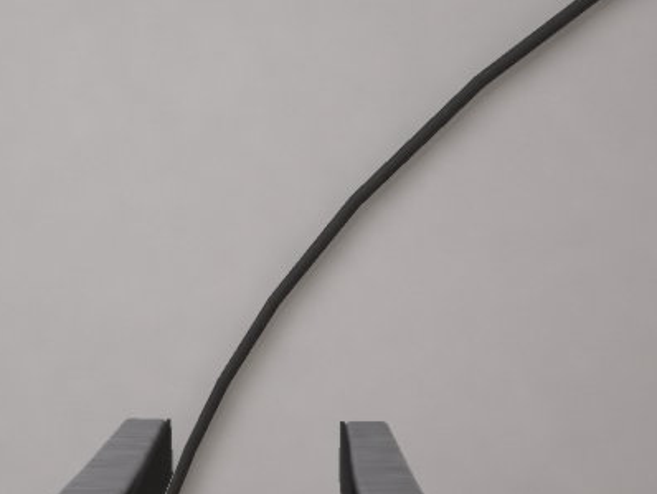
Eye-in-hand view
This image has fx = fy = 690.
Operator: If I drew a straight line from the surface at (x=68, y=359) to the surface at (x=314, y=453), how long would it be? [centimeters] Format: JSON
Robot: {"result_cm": 9.3}
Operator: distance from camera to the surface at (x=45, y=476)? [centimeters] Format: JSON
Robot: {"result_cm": 24.6}
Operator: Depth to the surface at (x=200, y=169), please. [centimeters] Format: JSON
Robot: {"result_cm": 22.7}
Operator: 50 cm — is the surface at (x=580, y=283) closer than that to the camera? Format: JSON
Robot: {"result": true}
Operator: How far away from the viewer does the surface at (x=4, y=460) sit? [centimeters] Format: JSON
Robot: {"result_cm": 24.5}
